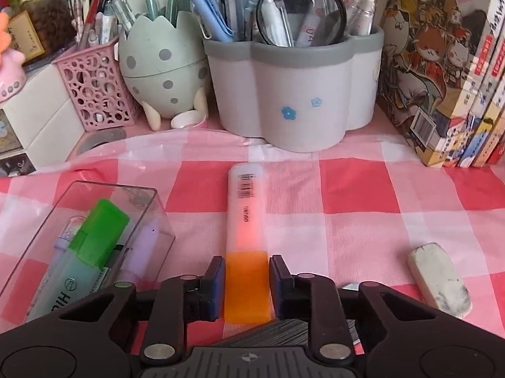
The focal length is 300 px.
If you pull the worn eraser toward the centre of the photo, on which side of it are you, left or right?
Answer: left
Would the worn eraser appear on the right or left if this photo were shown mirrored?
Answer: left
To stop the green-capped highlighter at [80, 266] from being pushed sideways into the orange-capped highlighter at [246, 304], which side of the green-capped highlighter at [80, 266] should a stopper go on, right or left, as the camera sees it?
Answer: right
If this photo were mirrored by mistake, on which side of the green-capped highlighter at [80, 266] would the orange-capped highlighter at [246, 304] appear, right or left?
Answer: left
